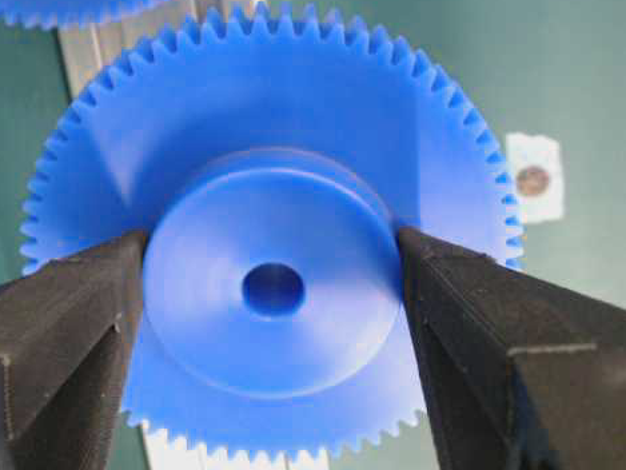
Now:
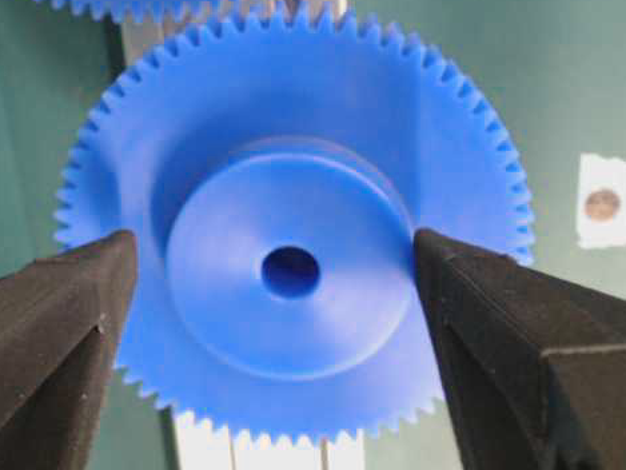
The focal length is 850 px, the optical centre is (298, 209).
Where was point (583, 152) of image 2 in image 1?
[509, 131]
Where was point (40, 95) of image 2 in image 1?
[0, 105]
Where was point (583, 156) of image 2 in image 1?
[509, 135]
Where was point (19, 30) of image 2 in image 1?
out of view
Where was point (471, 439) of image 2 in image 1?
on the gripper
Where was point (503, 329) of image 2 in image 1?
on the gripper
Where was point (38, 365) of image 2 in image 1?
on the gripper
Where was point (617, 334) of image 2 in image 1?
on the gripper
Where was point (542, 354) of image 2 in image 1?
on the gripper
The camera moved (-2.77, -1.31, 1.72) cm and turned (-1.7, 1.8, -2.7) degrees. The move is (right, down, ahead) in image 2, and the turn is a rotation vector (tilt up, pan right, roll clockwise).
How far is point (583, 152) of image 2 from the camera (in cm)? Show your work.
Same point in image 1: (509, 131)
Lens distortion: small
Corrected for the turn = (509, 131) rotated by (1.7, -1.8, 2.7) degrees = (485, 116)
Parallax in x = 485 - 583 = -98 px
Pixels from centre = 485 - 298 = 187 px
Depth = (focal length · move right - pixels from centre · move ahead) / parallax = (850 · (-2.77) - 187 · 1.72) / (-98) = (-2354.5 - 321.64) / (-98) = -2676.14 / (-98) = 27.3 cm
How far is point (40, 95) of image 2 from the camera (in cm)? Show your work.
Same point in image 1: (0, 105)
Lens distortion: small
Corrected for the turn = (0, 105) rotated by (1.7, -1.8, 2.7) degrees = (-26, 63)
Parallax in x = -26 - 40 = -66 px
Pixels from centre = -26 - 298 = -324 px
Depth = (focal length · move right - pixels from centre · move ahead) / parallax = (850 · (-2.77) - (-324) · 1.72) / (-66) = (-2354.5 - (-557.28)) / (-66) = -1797.22 / (-66) = 27.2 cm
